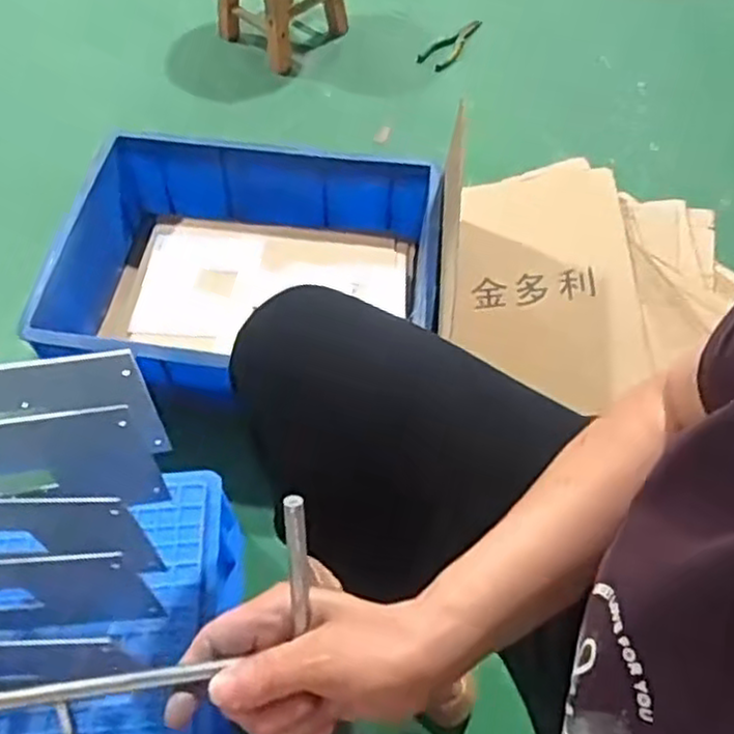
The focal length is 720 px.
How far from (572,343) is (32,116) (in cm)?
146.0

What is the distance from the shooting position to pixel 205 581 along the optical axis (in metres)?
0.742

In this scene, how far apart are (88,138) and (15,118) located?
0.176 meters

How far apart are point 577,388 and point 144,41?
148.1 cm

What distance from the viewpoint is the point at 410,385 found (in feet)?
1.822

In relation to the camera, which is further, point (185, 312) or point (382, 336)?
point (185, 312)

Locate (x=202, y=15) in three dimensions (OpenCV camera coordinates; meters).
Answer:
(-0.448, -0.958, 1.862)

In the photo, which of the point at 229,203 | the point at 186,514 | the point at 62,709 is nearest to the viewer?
the point at 62,709

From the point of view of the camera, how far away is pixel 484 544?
42.8cm

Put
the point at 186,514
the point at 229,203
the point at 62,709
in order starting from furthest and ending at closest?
1. the point at 229,203
2. the point at 186,514
3. the point at 62,709

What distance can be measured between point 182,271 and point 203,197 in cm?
15.5

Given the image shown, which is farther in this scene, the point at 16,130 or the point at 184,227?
the point at 16,130

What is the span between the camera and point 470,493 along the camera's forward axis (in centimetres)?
54.1

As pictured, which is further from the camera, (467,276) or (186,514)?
(467,276)

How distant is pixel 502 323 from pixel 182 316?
0.453m

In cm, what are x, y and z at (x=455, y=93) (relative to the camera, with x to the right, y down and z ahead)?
(19.6, -60.0, 152.8)

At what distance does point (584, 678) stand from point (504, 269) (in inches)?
31.90

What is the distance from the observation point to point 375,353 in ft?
1.844

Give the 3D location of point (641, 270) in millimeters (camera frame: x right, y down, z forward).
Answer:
(388, -139, 1019)

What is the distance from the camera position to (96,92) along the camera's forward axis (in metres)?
1.770

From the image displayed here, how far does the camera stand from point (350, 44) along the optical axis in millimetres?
1485

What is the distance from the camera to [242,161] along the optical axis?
3.484 ft

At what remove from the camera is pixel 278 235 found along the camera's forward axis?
106.6cm
